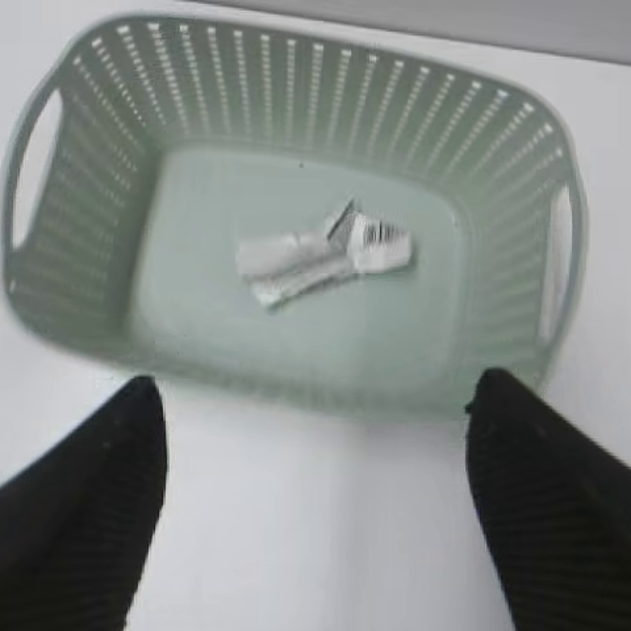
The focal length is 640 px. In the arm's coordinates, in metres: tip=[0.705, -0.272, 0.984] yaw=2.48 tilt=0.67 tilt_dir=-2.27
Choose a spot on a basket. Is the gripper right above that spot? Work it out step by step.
Basket: pixel (74, 197)
Where the gripper would land: (302, 442)
Offset right in the image ≈ -0.094 m
Offset up in the image ≈ 0.099 m
Image right, in the arm's axes = (cos(yaw), sin(yaw)) = (cos(2.48), sin(2.48)) = (-0.789, 0.614)
Image up, in the arm's axes = (-sin(yaw), cos(yaw)) = (-0.614, -0.789)
Move = offset right × image right + offset up × image up = -0.094 × (-0.789, 0.614) + 0.099 × (-0.614, -0.789) = (0.013, -0.136) m
Target = tip + move = (0.705, -0.272) + (0.013, -0.136) = (0.718, -0.408) m
Length of the move = √(0.013² + (-0.136)²) = 0.137 m
Lined up (within 0.02 m)? 0.137 ≥ 0.02, so no
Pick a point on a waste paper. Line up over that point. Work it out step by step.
Waste paper: pixel (324, 254)
Where the gripper would land: (302, 442)
Offset right in the image ≈ 0.011 m
Offset up in the image ≈ 0.088 m
Image right, in the arm's axes = (cos(yaw), sin(yaw)) = (cos(2.48), sin(2.48)) = (-0.789, 0.614)
Image up, in the arm's axes = (-sin(yaw), cos(yaw)) = (-0.614, -0.789)
Move = offset right × image right + offset up × image up = 0.011 × (-0.789, 0.614) + 0.088 × (-0.614, -0.789) = (-0.063, -0.063) m
Target = tip + move = (0.705, -0.272) + (-0.063, -0.063) = (0.642, -0.335) m
Length of the move = √((-0.063)² + (-0.063)²) = 0.089 m
Lined up to begin with (within 0.02 m)? 0.089 ≥ 0.02, so no
